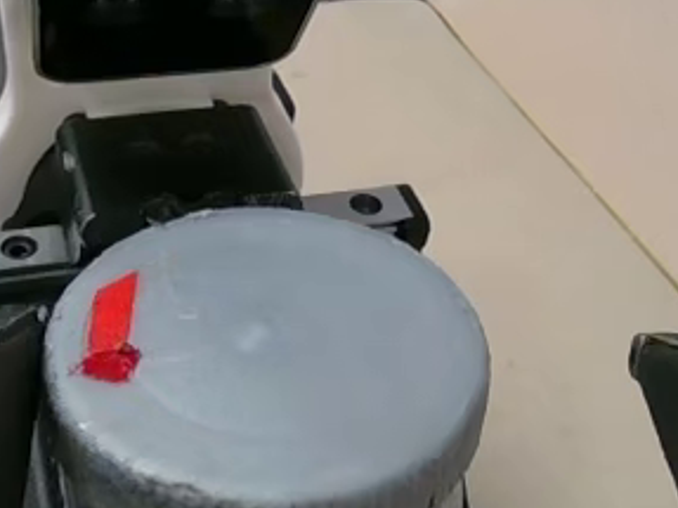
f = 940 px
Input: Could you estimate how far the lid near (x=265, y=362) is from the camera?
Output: 9.1 centimetres
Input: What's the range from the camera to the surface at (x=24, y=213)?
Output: 16.5 centimetres
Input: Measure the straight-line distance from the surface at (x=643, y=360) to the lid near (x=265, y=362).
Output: 4.1 centimetres
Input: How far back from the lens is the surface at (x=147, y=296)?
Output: 9.9 centimetres
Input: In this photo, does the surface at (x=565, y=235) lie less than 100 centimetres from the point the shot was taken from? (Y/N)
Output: Y
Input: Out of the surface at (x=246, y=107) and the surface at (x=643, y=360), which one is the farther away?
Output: the surface at (x=246, y=107)
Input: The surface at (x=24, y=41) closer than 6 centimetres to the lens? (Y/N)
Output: N
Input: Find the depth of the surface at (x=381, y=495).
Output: 8.2 centimetres
